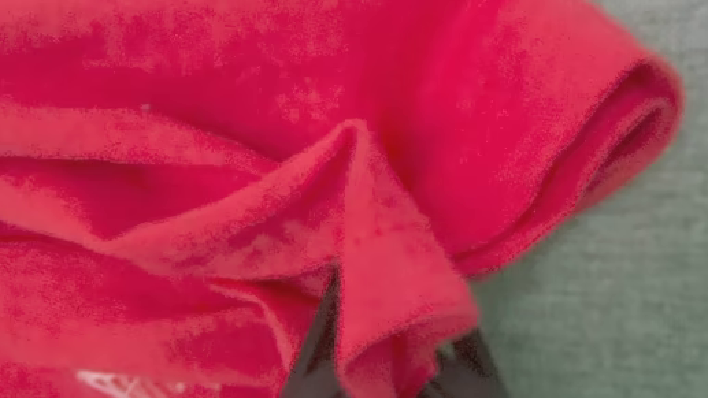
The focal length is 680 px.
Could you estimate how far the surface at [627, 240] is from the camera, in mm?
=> 92 millimeters
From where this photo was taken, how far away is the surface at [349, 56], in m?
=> 0.097 meters
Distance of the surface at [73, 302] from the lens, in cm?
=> 11.4 centimeters
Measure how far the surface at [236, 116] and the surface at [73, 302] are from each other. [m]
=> 0.044 meters
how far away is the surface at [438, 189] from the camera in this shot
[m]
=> 0.096 meters
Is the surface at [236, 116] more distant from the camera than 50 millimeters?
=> Yes
